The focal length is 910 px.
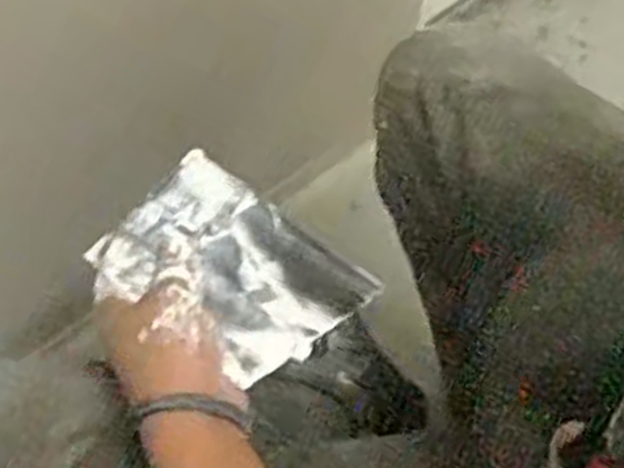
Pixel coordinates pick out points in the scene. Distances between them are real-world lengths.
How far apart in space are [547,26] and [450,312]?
681 mm

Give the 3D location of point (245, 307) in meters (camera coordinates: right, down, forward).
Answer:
(-0.035, 0.039, 0.483)

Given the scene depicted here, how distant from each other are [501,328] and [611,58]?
0.686 meters

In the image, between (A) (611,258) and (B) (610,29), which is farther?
(B) (610,29)

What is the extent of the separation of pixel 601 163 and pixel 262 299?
0.726 feet

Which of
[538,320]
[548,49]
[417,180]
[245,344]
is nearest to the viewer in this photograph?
[245,344]

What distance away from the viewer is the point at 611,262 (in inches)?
20.37

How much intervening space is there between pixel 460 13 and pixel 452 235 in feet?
2.018

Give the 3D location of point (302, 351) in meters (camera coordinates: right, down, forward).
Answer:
(-0.005, 0.061, 0.466)

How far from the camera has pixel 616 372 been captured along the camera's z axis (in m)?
0.498

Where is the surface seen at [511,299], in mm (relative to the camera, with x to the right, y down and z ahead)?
(117, 38, 528)

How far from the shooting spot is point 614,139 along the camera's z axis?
55.1 cm

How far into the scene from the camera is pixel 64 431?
1.483 ft

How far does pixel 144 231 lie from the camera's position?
0.511 meters

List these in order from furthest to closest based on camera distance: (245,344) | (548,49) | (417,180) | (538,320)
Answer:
(548,49) > (417,180) > (538,320) > (245,344)

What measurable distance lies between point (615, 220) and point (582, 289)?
4.5 centimetres

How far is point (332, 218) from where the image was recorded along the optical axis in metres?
1.056

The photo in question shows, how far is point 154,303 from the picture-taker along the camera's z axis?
444mm

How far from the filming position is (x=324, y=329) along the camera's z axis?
0.479 meters

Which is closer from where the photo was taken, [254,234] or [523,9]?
[254,234]

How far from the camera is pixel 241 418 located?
16.82 inches

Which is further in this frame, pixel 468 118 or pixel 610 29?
pixel 610 29

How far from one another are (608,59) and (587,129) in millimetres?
597
